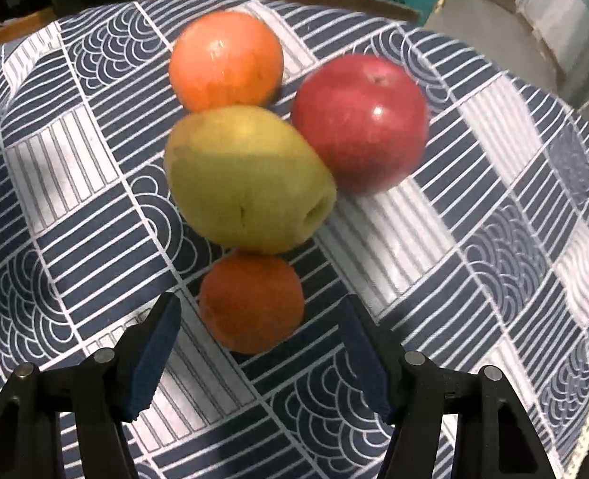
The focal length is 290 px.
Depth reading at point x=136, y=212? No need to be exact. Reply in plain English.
The camera is separated from point x=136, y=212 by 0.15 meters.
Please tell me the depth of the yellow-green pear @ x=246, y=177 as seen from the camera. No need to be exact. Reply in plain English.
The photo places the yellow-green pear @ x=246, y=177 at a depth of 0.10 meters.
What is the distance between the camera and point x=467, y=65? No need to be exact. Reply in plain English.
In camera coordinates, point x=467, y=65 has a depth of 0.17 meters.
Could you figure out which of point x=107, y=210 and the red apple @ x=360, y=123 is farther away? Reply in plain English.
Of point x=107, y=210 and the red apple @ x=360, y=123, the one sitting further away is point x=107, y=210.
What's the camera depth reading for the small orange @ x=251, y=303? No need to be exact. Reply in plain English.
Along the camera's viewing axis, the small orange @ x=251, y=303 is 0.11 meters out.
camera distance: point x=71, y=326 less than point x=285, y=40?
yes
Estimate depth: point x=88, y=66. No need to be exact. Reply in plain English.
In camera coordinates, point x=88, y=66 has a depth of 0.15 meters.
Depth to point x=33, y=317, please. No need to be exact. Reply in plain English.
The photo places point x=33, y=317 at a depth of 0.12 meters.
